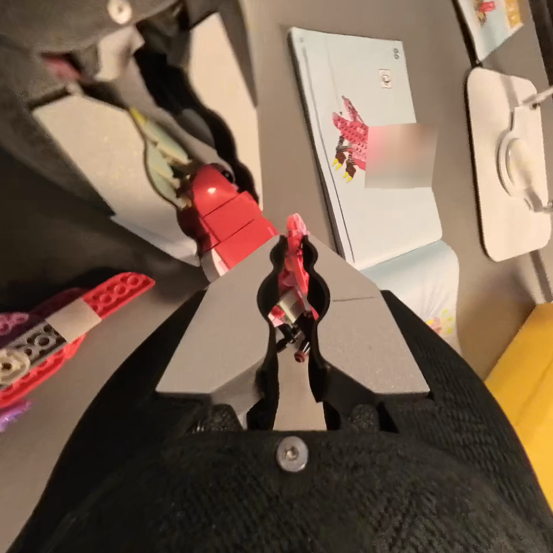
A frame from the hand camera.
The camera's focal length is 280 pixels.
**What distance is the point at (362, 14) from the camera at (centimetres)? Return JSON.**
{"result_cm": 22.8}

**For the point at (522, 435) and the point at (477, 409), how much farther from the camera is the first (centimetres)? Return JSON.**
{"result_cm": 18.5}

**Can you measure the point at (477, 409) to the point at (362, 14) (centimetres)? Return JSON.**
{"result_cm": 31.4}

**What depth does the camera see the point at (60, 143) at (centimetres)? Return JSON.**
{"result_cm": 9.3}

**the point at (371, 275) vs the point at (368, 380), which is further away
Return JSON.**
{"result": "point at (371, 275)"}

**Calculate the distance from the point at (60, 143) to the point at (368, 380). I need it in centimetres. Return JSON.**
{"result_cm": 11.8}

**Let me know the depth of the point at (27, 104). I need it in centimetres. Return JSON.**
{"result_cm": 8.4}

